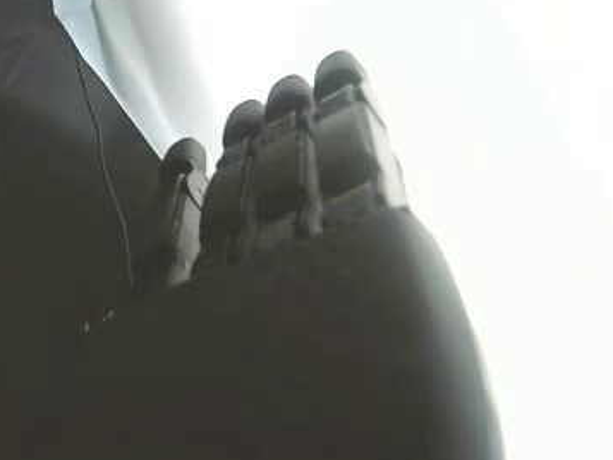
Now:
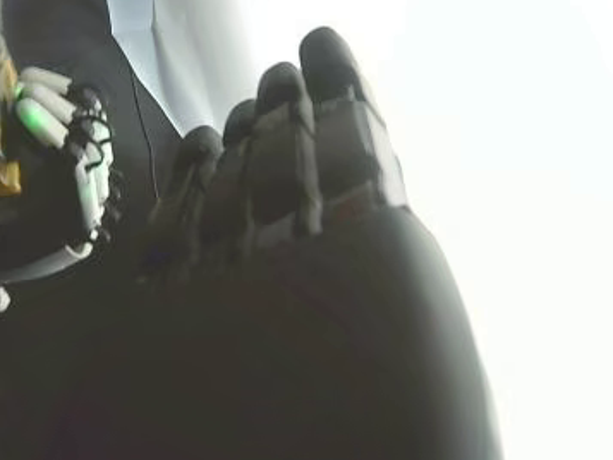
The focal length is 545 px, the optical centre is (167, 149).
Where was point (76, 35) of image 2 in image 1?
[22, 17]
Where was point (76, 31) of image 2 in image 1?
[22, 14]
